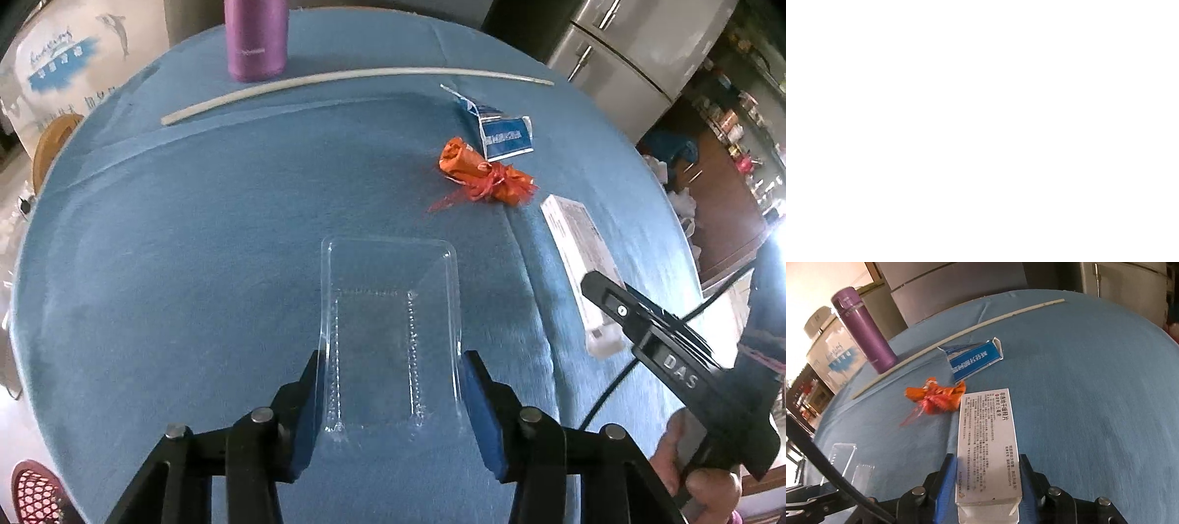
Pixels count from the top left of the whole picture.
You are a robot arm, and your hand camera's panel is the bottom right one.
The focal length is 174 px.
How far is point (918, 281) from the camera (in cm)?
52.6
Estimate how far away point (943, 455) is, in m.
0.166
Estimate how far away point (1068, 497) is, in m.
0.069
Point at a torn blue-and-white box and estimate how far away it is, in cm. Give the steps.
Position in the image: (974, 360)
Endpoints: (949, 364), (1001, 344)
Apparent size = √((1001 − 949)² + (364 − 344)²) = 56 px
Actual size ≈ 7.8 cm
Depth = focal length × actual size / apparent size = 174 × 7.8 / 56 = 24.2 cm
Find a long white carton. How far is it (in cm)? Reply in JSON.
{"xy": [987, 445], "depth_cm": 12.7}
